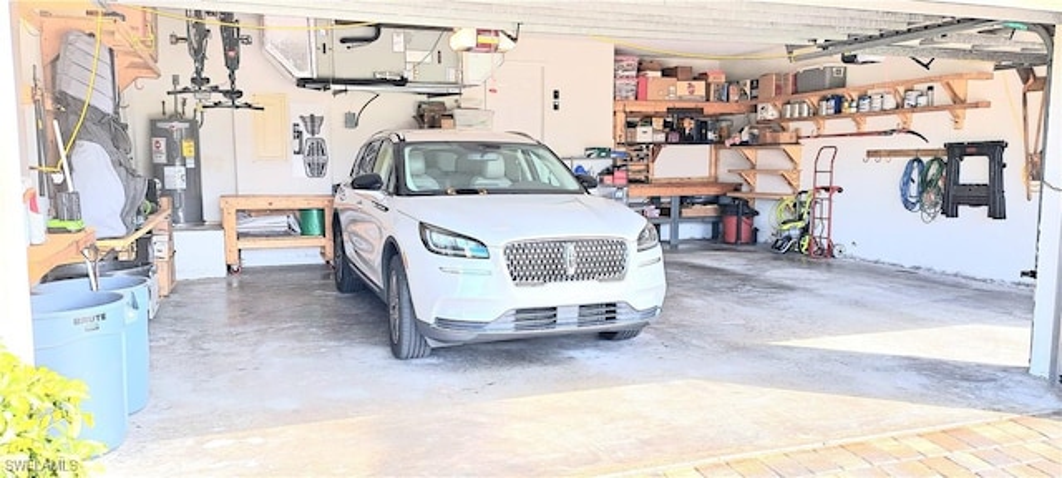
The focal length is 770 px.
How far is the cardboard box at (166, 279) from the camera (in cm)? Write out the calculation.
Edges: (163, 258), (167, 297)
Real size: about 34.4 cm
Apparent size = sqrt((167 - 163)^2 + (297 - 258)^2) = 39 px
Depth = focal length * real size / apparent size = 770 * 34.4 / 39 = 679.2 cm
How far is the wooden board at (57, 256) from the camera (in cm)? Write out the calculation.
Edges: (27, 269), (94, 234)
Real size: about 36.0 cm
Apparent size = sqrt((94 - 27)^2 + (269 - 234)^2) = 76 px
Depth = focal length * real size / apparent size = 770 * 36.0 / 76 = 364.7 cm
